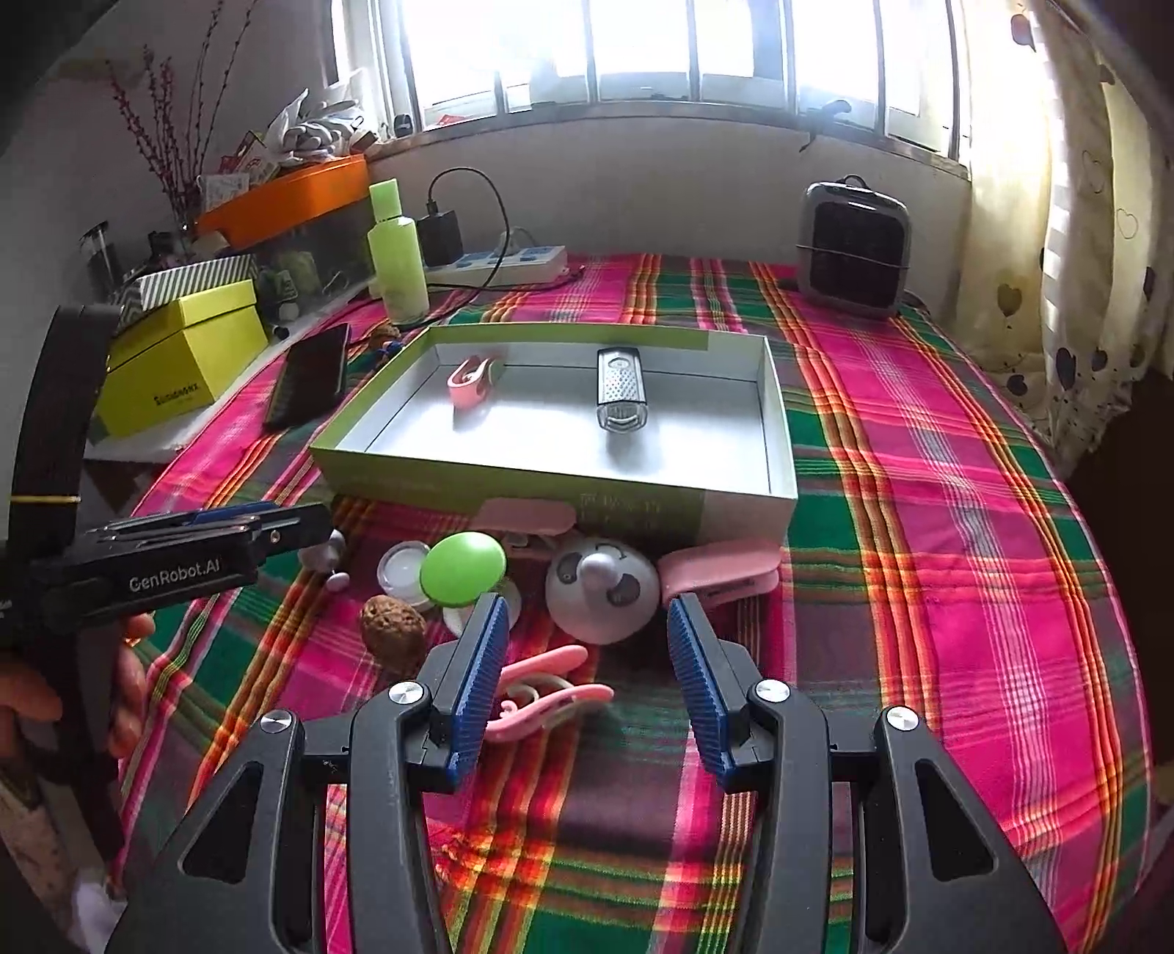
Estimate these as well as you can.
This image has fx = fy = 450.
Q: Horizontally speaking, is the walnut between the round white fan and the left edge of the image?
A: Yes.
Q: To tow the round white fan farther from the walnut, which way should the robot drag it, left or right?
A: Right.
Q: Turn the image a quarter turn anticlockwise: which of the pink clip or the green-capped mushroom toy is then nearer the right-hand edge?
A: The green-capped mushroom toy.
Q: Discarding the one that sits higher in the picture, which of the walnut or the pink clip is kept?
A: The walnut.
